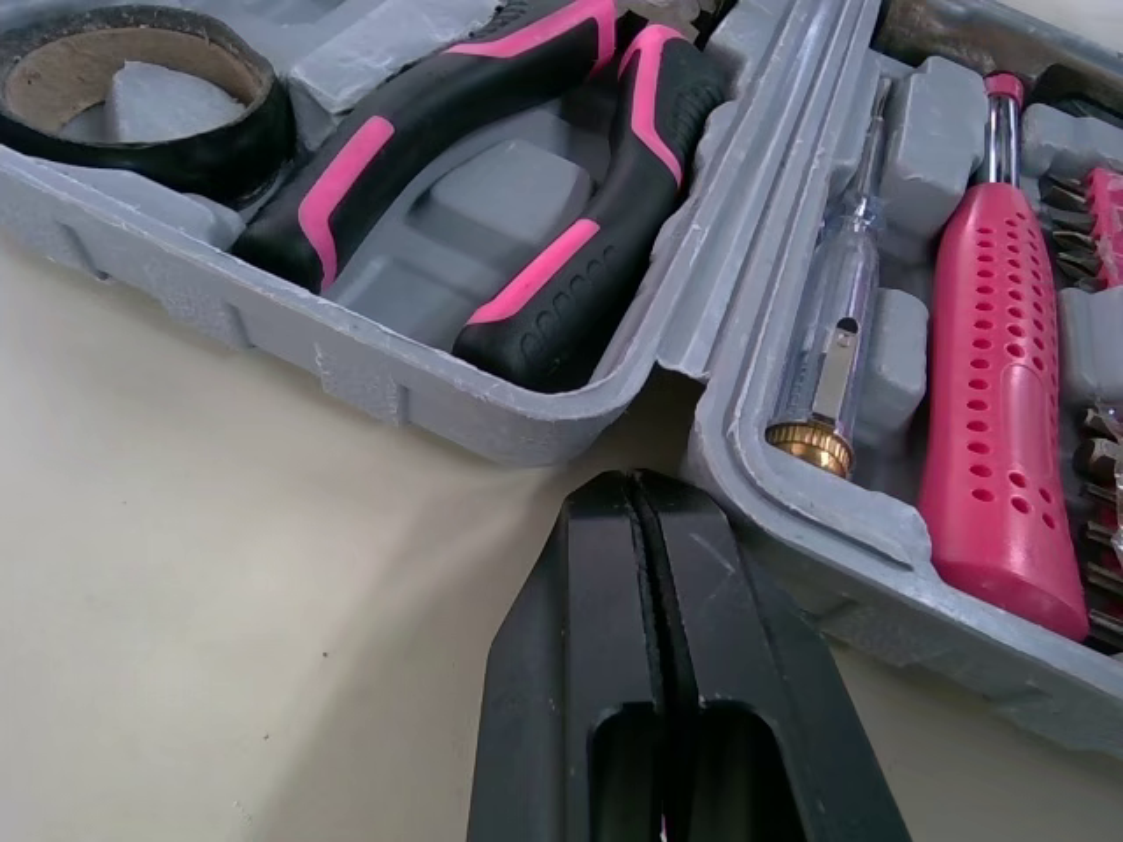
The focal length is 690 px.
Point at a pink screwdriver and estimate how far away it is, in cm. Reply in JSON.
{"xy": [1011, 369], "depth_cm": 10.3}
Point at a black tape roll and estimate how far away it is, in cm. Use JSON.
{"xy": [132, 79], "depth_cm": 11.0}
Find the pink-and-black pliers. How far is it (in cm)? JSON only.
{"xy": [586, 295], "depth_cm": 9.7}
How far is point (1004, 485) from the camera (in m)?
0.090
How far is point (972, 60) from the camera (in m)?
0.176
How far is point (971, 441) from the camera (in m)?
0.096
